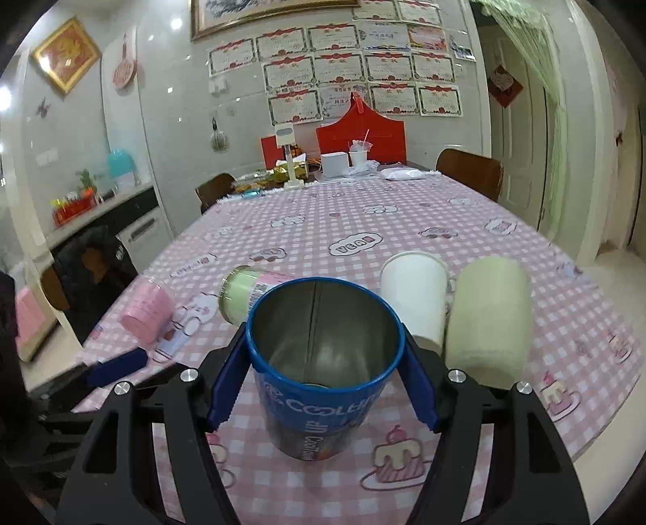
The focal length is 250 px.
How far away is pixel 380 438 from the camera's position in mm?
143

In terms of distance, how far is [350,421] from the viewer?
0.096 meters

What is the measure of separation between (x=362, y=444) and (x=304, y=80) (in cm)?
141.0

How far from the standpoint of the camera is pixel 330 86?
3.468ft

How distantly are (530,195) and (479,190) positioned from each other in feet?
5.256

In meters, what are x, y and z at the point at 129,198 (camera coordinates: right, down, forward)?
(-1.077, -0.371, 1.066)

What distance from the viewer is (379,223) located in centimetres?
46.8

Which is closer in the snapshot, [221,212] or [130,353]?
[130,353]

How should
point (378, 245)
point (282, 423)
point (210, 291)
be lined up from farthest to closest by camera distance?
1. point (378, 245)
2. point (210, 291)
3. point (282, 423)

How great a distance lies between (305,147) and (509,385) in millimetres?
1331

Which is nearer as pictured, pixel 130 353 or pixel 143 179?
pixel 130 353

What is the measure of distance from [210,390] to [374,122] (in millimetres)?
1163

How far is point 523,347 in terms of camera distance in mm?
119

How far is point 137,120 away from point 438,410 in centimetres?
180.3

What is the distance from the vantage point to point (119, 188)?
109.0 centimetres

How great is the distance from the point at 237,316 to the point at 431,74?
1.506 meters

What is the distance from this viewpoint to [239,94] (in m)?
1.061

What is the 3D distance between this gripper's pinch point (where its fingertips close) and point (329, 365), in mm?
26

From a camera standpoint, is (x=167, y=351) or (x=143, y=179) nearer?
(x=167, y=351)

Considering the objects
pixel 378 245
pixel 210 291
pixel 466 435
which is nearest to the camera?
pixel 466 435

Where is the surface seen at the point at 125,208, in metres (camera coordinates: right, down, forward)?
(-1.072, -0.305, 1.037)

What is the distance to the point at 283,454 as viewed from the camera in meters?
0.141

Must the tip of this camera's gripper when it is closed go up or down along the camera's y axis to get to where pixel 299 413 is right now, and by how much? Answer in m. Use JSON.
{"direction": "down", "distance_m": 0.024}

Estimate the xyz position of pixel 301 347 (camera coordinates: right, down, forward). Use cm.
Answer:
(-1.1, 4.8, 13.9)

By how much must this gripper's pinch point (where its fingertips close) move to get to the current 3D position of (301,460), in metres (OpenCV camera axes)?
(-0.015, 0.102, 0.007)

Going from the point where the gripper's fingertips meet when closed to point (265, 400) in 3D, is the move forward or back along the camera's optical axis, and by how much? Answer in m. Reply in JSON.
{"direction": "back", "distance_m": 0.030}

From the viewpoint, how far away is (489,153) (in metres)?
1.192
